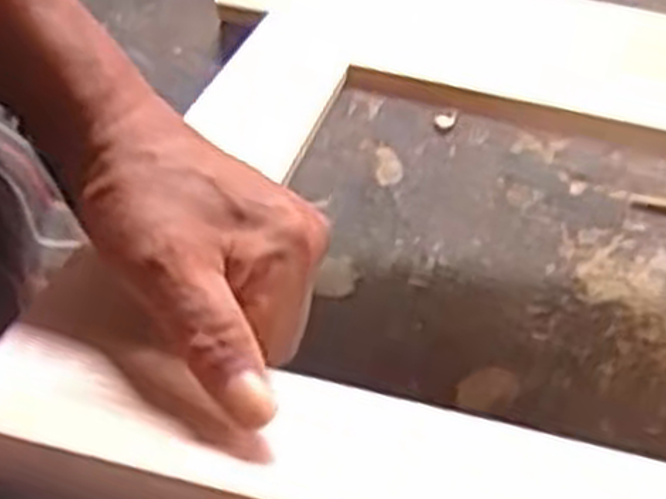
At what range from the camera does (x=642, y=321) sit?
66.6 cm

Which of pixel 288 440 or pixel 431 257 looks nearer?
pixel 288 440

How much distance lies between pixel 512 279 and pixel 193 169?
1.103ft

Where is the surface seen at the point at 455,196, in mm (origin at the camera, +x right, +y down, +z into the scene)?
(80, -35, 719)

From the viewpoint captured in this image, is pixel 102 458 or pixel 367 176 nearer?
pixel 102 458

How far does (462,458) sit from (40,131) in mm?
191

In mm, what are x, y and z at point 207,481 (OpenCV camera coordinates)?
(-40, 73, 350)

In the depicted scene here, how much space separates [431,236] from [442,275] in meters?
0.03

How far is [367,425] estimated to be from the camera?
1.244ft

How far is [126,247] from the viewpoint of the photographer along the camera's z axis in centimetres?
37.2

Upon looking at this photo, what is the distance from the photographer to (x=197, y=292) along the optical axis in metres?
0.36

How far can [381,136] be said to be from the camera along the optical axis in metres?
0.74

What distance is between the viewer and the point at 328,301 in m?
0.69

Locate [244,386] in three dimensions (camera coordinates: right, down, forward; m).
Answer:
(-0.029, 0.044, 0.358)

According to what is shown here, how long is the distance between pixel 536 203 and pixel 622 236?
0.06m

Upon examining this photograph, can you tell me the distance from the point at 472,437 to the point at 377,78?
0.983 ft

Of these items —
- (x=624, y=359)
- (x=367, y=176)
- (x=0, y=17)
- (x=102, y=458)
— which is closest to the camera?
(x=102, y=458)

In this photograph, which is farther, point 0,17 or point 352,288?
point 352,288

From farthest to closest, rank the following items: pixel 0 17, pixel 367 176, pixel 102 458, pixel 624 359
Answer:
pixel 367 176, pixel 624 359, pixel 0 17, pixel 102 458

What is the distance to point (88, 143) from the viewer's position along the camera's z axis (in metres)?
0.39

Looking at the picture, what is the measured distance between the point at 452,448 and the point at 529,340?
0.31 metres

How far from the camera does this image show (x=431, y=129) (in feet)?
2.42

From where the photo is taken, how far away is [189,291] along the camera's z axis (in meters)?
0.36
